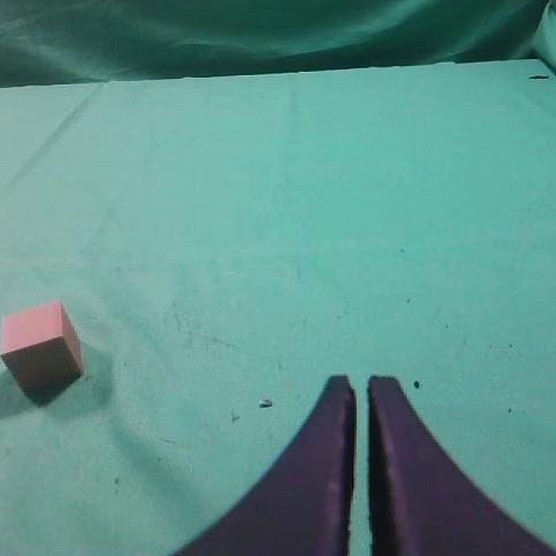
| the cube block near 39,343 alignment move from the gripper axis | Left 16.0 cm; down 8.8 cm |
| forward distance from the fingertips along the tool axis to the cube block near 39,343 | 15.3 cm |
